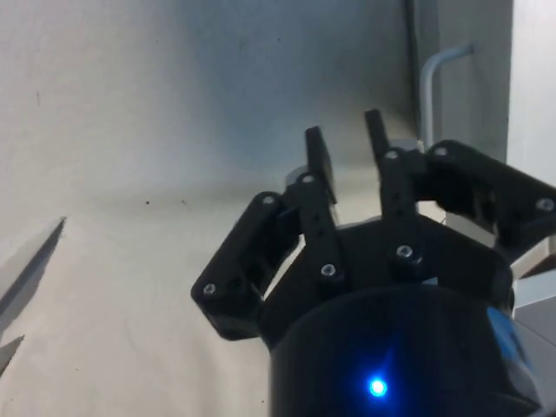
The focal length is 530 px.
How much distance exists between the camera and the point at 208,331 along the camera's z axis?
1.912 ft

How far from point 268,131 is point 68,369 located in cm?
30.1

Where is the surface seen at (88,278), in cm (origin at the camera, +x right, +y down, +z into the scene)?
(-17.5, 5.5, 48.6)

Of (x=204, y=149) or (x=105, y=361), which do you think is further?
(x=105, y=361)

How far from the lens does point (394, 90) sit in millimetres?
575

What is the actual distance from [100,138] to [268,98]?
158mm

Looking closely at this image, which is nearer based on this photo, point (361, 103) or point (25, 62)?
point (25, 62)

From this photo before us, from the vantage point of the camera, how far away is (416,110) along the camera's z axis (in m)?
0.599

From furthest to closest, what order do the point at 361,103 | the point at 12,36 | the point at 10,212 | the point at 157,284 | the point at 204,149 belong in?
the point at 361,103
the point at 157,284
the point at 204,149
the point at 10,212
the point at 12,36

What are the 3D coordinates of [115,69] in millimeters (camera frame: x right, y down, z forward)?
(-130, -119, 424)

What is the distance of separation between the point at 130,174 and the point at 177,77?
0.305ft

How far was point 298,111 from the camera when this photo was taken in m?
0.525

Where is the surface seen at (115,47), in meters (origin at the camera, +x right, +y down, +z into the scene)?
(-0.128, -0.134, 0.417)

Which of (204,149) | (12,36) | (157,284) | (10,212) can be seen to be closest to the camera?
(12,36)

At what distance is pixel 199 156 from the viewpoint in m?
0.491

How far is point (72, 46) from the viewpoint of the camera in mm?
402

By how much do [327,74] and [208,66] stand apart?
0.418 feet

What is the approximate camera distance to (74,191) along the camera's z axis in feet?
1.467

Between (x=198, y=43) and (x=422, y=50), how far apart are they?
23.2 cm

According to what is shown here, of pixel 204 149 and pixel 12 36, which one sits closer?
pixel 12 36

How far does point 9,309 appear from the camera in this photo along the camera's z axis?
0.461 metres

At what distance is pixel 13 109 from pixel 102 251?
0.473 ft

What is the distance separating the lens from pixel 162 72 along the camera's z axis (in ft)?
1.454
